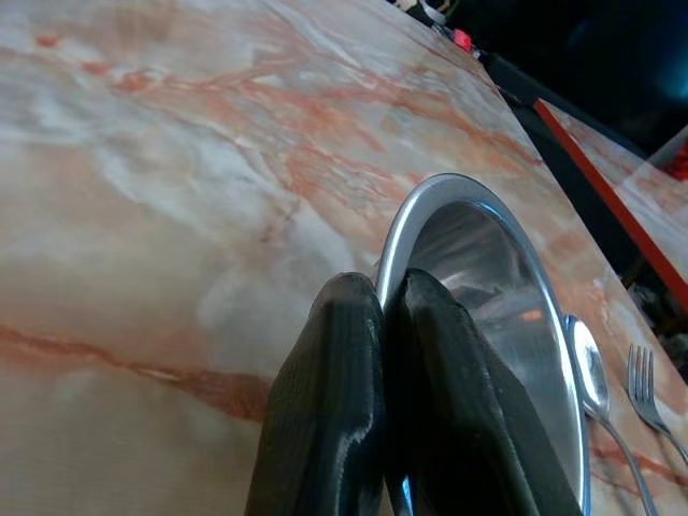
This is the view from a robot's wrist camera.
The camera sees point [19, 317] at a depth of 5.0 inches.
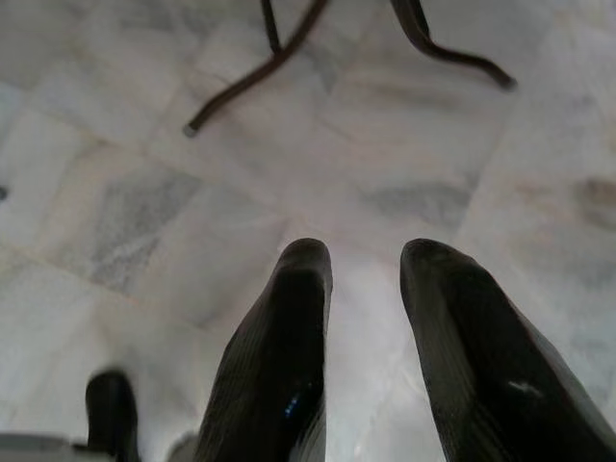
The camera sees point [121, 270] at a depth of 27.2 inches.
